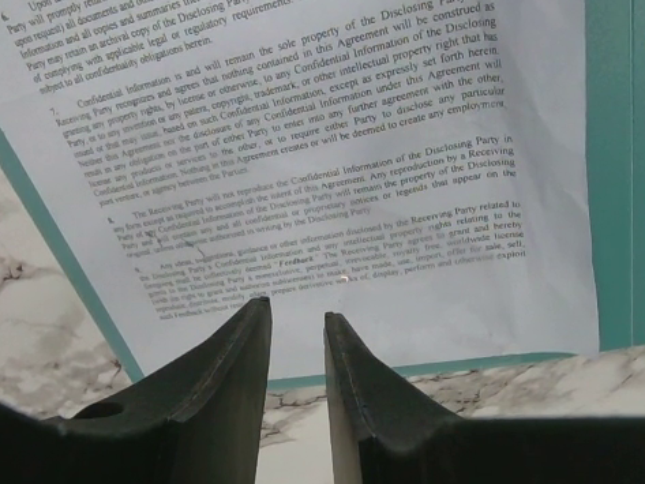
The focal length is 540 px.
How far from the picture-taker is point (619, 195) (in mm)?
192

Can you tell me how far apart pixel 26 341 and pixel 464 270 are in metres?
0.219

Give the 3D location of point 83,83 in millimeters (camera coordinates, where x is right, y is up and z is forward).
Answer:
(-87, 58, 193)

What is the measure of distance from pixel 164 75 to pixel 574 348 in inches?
7.78

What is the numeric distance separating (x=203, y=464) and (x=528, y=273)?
164 millimetres

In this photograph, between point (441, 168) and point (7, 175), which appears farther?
point (7, 175)

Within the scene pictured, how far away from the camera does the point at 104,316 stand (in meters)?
0.252

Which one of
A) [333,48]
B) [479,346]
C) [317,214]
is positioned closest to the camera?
[333,48]

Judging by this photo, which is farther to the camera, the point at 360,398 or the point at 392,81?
the point at 392,81

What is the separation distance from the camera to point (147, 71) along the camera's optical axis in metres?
0.188

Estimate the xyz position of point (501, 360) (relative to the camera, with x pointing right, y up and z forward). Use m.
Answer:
(0.079, -0.052, 0.236)

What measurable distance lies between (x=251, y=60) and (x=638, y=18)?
0.121 m

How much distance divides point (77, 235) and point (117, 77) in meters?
0.076

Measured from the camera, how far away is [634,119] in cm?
17.8

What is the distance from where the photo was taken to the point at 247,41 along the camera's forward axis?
0.587ft

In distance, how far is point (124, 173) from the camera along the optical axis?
21.0 centimetres

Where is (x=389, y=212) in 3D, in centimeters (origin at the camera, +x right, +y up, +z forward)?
(2.5, 1.1, 20.5)

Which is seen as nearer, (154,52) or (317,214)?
(154,52)

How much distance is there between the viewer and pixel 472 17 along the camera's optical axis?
168 millimetres

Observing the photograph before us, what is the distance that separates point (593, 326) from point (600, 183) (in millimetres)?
64

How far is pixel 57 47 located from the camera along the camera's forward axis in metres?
0.187

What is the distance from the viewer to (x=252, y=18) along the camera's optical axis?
0.574ft

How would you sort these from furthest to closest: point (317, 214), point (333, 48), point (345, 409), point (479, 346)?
point (479, 346), point (317, 214), point (333, 48), point (345, 409)
